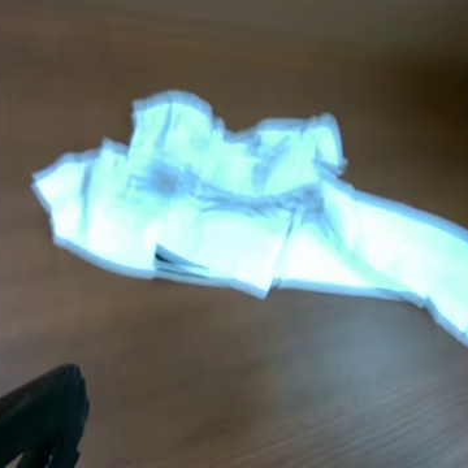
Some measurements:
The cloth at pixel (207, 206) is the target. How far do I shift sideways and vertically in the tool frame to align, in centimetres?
9.4 centimetres to the left, then 10.1 centimetres down
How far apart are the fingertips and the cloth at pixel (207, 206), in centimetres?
37.8 centimetres
